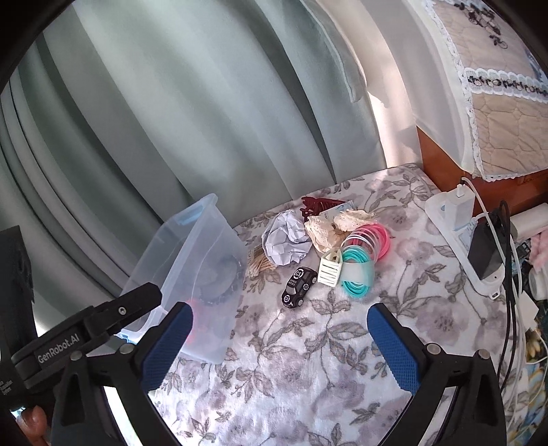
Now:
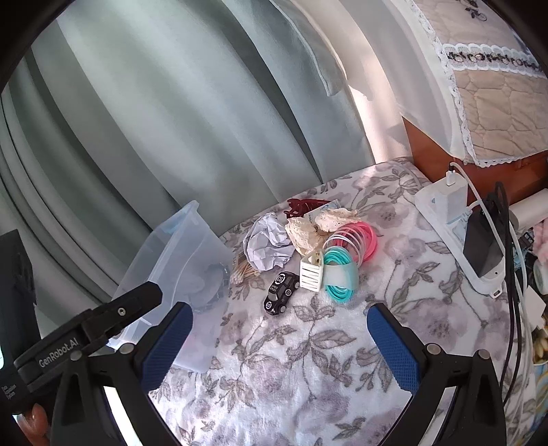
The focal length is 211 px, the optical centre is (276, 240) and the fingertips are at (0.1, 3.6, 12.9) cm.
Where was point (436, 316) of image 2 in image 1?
[441, 312]
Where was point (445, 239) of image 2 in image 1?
[451, 244]
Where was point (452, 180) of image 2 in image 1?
[461, 192]
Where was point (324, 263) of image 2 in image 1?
[343, 261]
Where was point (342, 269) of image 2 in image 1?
[360, 266]
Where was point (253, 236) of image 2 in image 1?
[273, 232]
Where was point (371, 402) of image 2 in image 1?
[385, 389]
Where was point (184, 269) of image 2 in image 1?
[203, 261]
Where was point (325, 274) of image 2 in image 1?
[343, 271]
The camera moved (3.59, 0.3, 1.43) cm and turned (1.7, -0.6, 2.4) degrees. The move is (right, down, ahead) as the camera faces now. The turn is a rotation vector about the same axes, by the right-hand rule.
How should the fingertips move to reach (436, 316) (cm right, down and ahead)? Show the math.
Same point in image 1: (441, 312)
Lens distortion: too large to triangulate
Depth ≈ 17.6 cm
Right of the camera ≈ 18.0 cm
Down from the camera ≈ 8.5 cm
Offset = (right, down, depth) - fingertips = (18.0, 8.5, 17.6) - (0.1, 3.6, 12.9) = (17.9, 4.9, 4.7) cm
Would the fingertips close on that exact spot? no
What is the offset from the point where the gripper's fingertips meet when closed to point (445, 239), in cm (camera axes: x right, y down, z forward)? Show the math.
Same point in image 1: (451, 244)
Lens distortion: too large to triangulate
Depth ≈ 21.6 cm
Right of the camera ≈ 22.6 cm
Down from the camera ≈ -0.2 cm
Offset = (right, down, depth) - fingertips = (22.6, -0.2, 21.6) - (0.1, 3.6, 12.9) = (22.5, -3.8, 8.7) cm
Would the fingertips close on that exact spot? no
